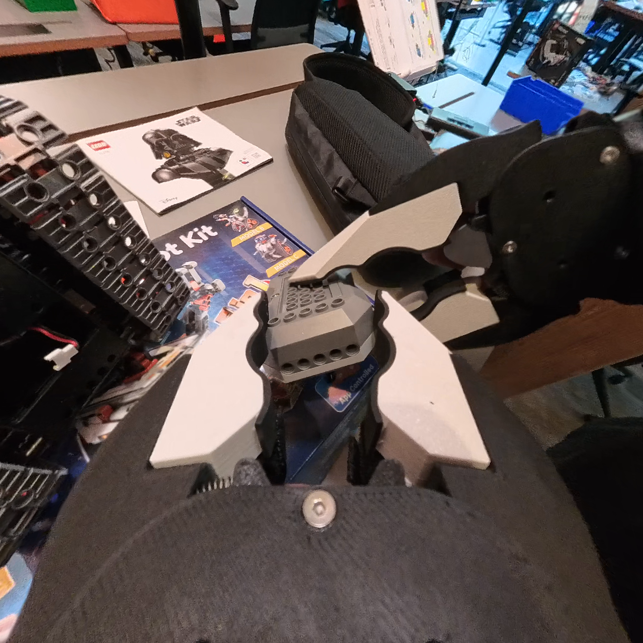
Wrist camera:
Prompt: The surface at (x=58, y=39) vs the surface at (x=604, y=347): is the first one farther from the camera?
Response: Yes

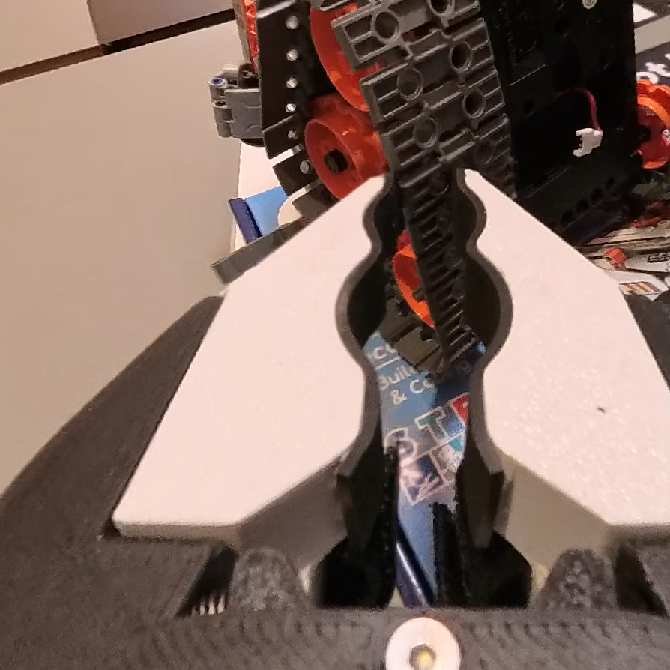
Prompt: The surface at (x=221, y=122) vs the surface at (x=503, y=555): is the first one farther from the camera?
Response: Yes

